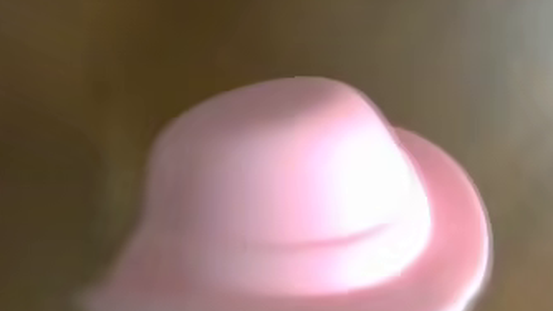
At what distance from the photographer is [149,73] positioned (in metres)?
0.158

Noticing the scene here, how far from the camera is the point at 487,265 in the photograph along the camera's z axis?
0.605ft

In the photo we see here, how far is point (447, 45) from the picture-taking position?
0.544 feet

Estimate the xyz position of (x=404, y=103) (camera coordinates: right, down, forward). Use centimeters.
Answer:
(4.1, -1.6, 16.8)

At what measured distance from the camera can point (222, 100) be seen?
0.528 ft

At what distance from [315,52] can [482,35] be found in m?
0.054

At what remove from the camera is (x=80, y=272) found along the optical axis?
6.70 inches

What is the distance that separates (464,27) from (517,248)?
3.14 inches

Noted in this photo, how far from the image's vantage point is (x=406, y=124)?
0.170 m

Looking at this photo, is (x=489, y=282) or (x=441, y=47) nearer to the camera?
(x=441, y=47)

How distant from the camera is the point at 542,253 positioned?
0.187 metres

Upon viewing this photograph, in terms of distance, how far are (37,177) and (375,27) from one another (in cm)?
11.1

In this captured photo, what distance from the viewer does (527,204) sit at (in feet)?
0.595

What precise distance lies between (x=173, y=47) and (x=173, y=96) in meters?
0.014

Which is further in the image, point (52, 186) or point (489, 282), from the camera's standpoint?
point (489, 282)

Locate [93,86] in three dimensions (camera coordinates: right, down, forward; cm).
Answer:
(-5.3, -2.0, 15.8)

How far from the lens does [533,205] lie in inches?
7.16

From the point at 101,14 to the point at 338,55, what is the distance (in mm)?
70

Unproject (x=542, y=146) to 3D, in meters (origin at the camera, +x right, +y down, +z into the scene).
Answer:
(0.090, -0.003, 0.177)

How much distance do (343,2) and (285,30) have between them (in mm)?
19
